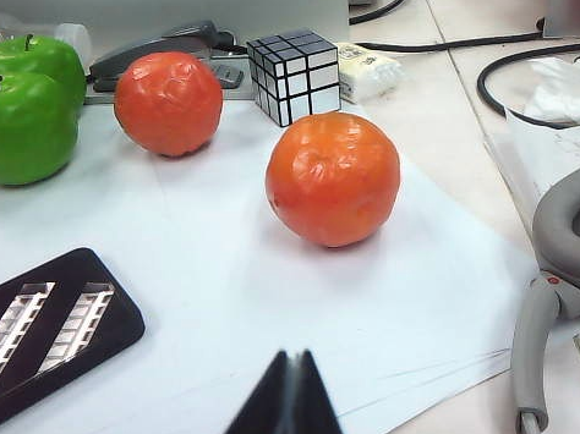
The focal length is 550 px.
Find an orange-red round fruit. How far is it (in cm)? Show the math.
Pixel: (333, 168)
Edges: (311, 241), (354, 115)
Size in the image = sqrt((354 - 311)^2 + (241 - 115)^2) = 133 px
Actual size: about 7.4 cm
Distance = focal length * actual size / size in the image = 550 * 7.4 / 133 = 30.6 cm
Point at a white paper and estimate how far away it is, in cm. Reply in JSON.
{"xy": [230, 290], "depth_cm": 30.3}
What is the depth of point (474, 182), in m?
0.38
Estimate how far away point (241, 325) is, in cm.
28.2
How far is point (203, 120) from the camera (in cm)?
40.3
